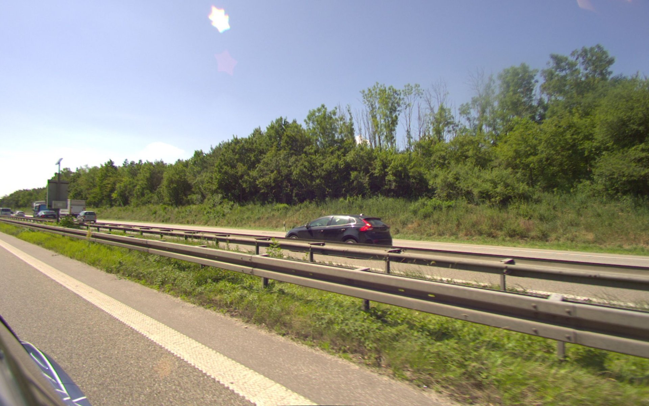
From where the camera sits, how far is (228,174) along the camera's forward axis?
50.3 metres

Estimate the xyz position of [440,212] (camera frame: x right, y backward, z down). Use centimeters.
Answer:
(1007, -2793, 90)

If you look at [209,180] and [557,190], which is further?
[209,180]

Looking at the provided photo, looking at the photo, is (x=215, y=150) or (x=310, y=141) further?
(x=215, y=150)

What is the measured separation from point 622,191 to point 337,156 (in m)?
25.3

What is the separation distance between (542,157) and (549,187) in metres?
2.68

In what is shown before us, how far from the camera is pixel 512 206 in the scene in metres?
24.6

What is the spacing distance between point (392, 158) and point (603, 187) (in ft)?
53.0

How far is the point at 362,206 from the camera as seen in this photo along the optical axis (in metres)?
34.5

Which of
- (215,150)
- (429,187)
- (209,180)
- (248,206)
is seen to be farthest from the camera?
(215,150)

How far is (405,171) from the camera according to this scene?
108ft

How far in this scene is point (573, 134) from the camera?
79.3 ft

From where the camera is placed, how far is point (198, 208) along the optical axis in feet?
188

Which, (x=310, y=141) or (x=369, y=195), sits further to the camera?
(x=310, y=141)

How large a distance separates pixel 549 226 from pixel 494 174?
18.7 feet

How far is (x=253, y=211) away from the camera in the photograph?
46214 millimetres

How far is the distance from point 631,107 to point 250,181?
131 feet

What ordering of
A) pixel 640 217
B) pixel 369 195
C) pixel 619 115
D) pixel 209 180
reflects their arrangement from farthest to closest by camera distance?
pixel 209 180 > pixel 369 195 > pixel 619 115 > pixel 640 217

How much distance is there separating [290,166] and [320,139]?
7.15 metres

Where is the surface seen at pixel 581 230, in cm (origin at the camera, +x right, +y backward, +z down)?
(1598, -2055, 172)

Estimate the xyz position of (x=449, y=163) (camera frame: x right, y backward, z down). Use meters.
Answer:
(12.60, -32.68, -3.59)

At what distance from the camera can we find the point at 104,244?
32.4 feet

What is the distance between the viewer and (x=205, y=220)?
4979 centimetres
